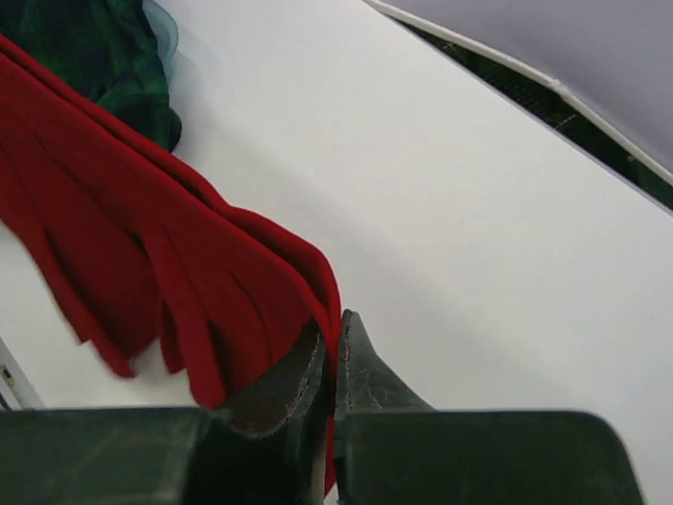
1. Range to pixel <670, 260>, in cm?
The depth is 55.3 centimeters.
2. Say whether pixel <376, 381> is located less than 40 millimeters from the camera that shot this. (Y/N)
N
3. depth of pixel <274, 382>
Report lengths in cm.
Estimated at 9.0 centimeters.
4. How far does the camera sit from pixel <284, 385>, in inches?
That's 3.5 inches.
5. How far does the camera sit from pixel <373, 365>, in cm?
That's 9.8 centimeters.
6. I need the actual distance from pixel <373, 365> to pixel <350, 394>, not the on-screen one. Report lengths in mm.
Around 16 millimeters, point to point.
